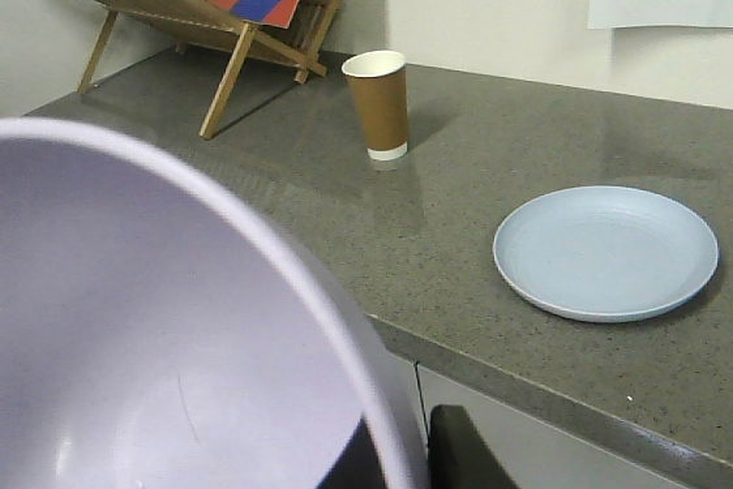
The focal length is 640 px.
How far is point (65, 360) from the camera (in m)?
0.153
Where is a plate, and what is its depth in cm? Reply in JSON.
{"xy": [607, 252], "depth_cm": 69.9}
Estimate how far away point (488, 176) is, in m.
0.870
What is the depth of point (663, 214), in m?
0.718
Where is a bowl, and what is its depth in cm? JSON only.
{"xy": [158, 393], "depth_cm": 15.8}
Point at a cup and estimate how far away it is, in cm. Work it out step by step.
Location: (380, 106)
Endpoints: (369, 52), (402, 156)
Size in the image = √((402 - 369)² + (156 - 52)²) = 109 px
Actual size ≈ 15.2 cm
Depth = focal length · actual size / size in the image = 640 · 15.2 / 109 = 89.2 cm
